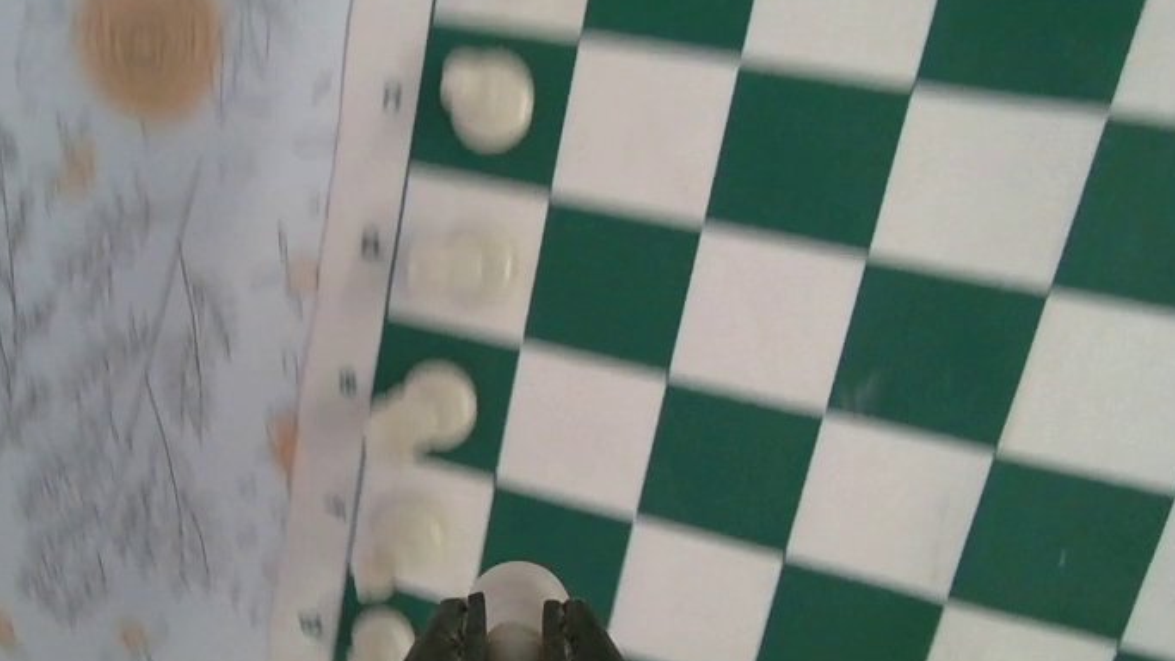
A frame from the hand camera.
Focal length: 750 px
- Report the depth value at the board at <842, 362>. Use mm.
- roughly 172 mm
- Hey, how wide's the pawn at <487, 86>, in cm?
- roughly 2.2 cm
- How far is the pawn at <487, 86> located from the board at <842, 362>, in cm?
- roughly 10.6 cm
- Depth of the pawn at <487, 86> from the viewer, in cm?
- roughly 18.0 cm
